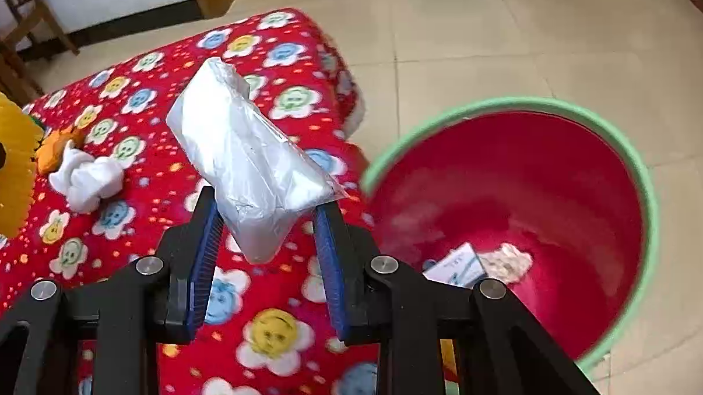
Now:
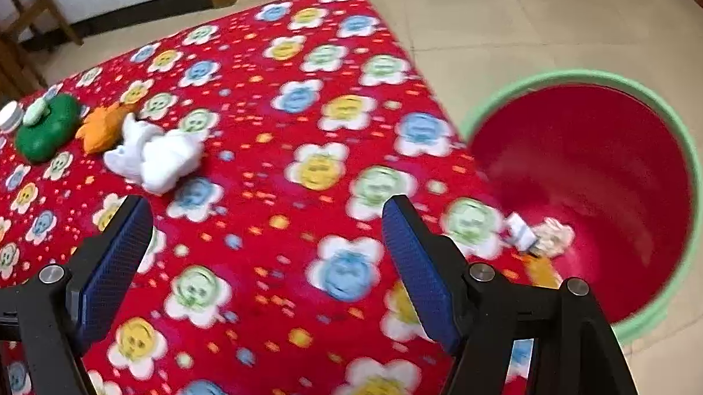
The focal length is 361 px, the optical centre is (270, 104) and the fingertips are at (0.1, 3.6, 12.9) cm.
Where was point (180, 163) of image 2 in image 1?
[99, 188]
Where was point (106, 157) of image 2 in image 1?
[50, 178]
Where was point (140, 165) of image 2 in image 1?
[68, 189]
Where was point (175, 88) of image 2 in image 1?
[117, 115]
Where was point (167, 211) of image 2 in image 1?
[92, 228]
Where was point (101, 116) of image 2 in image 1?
[53, 140]
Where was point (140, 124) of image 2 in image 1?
[72, 152]
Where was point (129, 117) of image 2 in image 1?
[68, 145]
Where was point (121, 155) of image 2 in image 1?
[58, 178]
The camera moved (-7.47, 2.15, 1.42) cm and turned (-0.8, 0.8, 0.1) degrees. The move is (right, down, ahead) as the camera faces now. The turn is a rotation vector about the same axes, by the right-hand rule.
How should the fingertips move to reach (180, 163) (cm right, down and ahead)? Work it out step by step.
Same point in image 1: (99, 188)
Lens distortion: too large to triangulate
Depth by eye ≈ 23.2 cm
Right of the camera ≈ -6.0 cm
Down from the camera ≈ 3.9 cm
From the fingertips = (right, down, depth) - fingertips = (-6.0, 3.9, 23.2) - (0.1, 3.6, 12.9) = (-6.1, 0.3, 10.3) cm
Between the fingers? no
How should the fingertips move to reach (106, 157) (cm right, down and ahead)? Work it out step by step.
Same point in image 1: (50, 178)
Lens distortion: too large to triangulate
Depth by eye ≈ 26.7 cm
Right of the camera ≈ -13.2 cm
Down from the camera ≈ 4.3 cm
From the fingertips = (right, down, depth) - fingertips = (-13.2, 4.3, 26.7) - (0.1, 3.6, 12.9) = (-13.3, 0.7, 13.8) cm
Between the fingers? no
